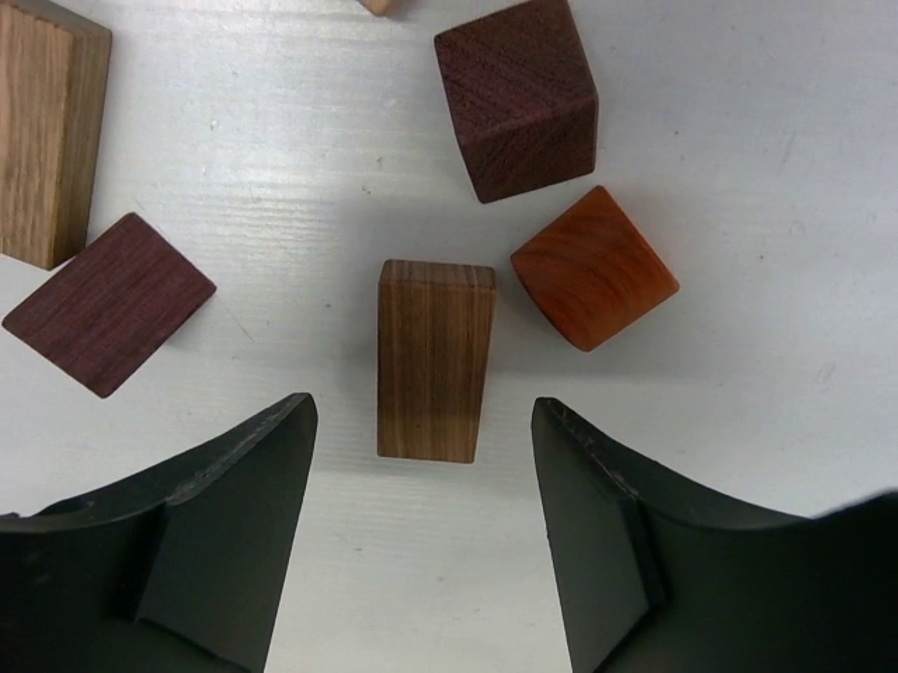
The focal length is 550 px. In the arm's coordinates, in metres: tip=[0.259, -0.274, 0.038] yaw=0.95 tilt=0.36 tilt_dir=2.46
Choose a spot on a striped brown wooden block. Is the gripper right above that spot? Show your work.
Striped brown wooden block: pixel (437, 358)
Where the gripper would land: (423, 400)
Gap right in the picture ≈ 0.003 m
Gap up in the picture ≈ 0.015 m
Picture right, in the arm's axes = (cos(yaw), sin(yaw)) = (cos(0.95), sin(0.95)) = (0.582, 0.813)
Picture up, in the arm's axes = (-sin(yaw), cos(yaw)) = (-0.813, 0.582)
Move = gap right × picture right + gap up × picture up = 0.003 × (0.582, 0.813) + 0.015 × (-0.813, 0.582) = (-0.010, 0.011) m
Goal = tip + move = (0.259, -0.274) + (-0.010, 0.011) = (0.249, -0.263) m
Length of the move = √((-0.010)² + 0.011²) = 0.015 m
Lined up (within 0.02 m)? 0.015 < 0.02, so yes
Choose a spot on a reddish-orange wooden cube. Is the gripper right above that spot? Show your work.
Reddish-orange wooden cube: pixel (597, 271)
Where the gripper would land: (423, 400)
Gap right in the picture ≈ 0.042 m
Gap up in the picture ≈ 0.039 m
Picture right, in the arm's axes = (cos(yaw), sin(yaw)) = (cos(0.95), sin(0.95)) = (0.582, 0.813)
Picture up, in the arm's axes = (-sin(yaw), cos(yaw)) = (-0.813, 0.582)
Move = gap right × picture right + gap up × picture up = 0.042 × (0.582, 0.813) + 0.039 × (-0.813, 0.582) = (-0.007, 0.057) m
Goal = tip + move = (0.259, -0.274) + (-0.007, 0.057) = (0.252, -0.217) m
Length of the move = √((-0.007)² + 0.057²) = 0.057 m
Lined up (within 0.02 m)? 0.057 ≥ 0.02, so no
